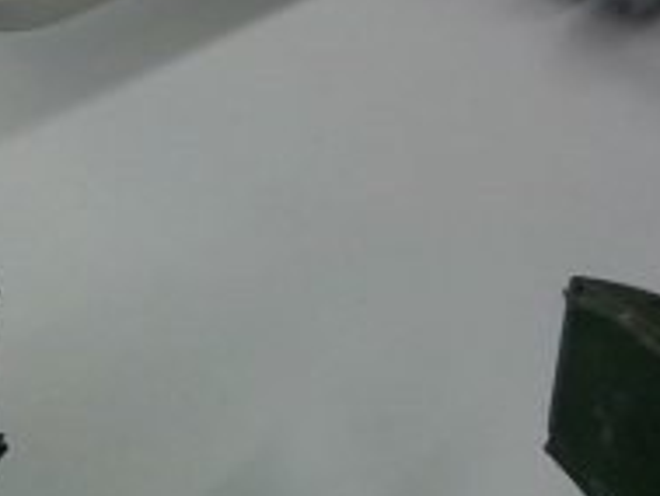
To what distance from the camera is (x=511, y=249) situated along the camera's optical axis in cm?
19.4

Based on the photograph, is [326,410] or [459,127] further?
[459,127]

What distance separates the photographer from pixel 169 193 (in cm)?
19.4

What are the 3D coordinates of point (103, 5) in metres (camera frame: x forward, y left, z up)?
(0.257, 0.079, 0.085)

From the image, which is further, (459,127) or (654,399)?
(459,127)

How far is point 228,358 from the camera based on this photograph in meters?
0.16

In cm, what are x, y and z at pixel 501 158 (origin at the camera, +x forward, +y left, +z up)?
(21.8, -4.6, 2.4)

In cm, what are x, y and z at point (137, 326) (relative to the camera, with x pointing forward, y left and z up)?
(16.3, 4.3, -1.7)

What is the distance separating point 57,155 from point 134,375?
7.7cm

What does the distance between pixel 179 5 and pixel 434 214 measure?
12.6cm

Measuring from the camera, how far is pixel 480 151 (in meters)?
0.22

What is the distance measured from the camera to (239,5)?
10.45 inches

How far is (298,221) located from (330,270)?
0.058 ft

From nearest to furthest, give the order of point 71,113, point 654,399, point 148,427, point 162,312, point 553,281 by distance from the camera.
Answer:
point 654,399
point 148,427
point 162,312
point 553,281
point 71,113

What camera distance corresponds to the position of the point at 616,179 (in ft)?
0.71

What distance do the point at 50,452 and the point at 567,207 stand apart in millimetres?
141

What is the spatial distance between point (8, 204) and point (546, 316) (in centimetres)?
13.3

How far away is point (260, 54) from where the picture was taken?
244mm

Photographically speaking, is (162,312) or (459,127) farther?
(459,127)

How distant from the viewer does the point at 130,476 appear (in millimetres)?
138

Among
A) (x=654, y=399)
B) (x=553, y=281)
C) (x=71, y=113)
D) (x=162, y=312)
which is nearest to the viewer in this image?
(x=654, y=399)

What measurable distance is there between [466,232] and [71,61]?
133 mm

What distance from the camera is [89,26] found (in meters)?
0.25
